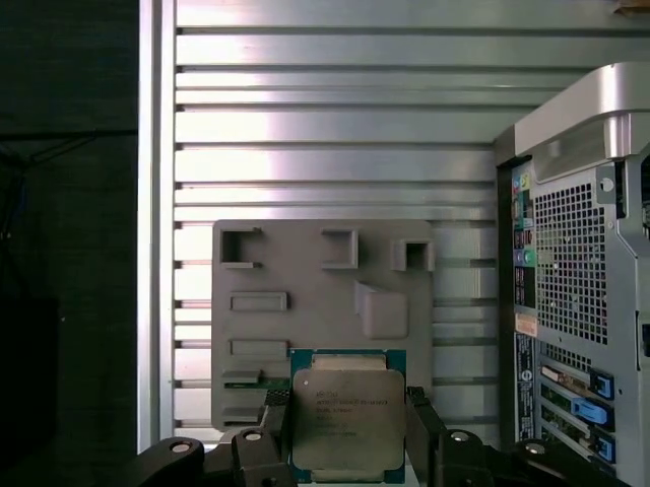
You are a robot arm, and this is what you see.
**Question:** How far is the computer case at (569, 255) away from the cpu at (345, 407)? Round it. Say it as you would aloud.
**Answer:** ten inches

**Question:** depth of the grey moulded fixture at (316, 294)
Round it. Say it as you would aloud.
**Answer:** sixteen inches

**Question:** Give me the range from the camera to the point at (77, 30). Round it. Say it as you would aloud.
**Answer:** forty-nine inches

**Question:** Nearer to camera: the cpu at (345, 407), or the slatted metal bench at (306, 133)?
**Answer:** the cpu

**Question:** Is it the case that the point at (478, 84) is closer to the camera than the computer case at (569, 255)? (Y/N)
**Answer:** N

